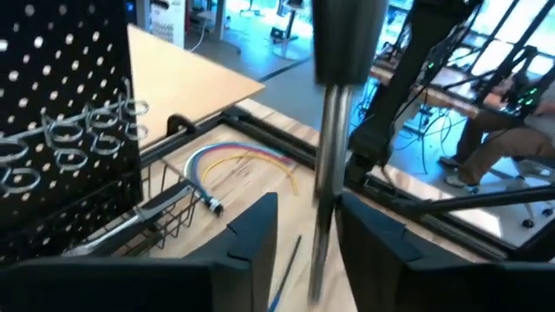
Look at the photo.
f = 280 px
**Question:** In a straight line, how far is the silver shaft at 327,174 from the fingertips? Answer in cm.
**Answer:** 1.9

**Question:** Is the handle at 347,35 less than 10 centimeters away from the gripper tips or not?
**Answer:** Yes.

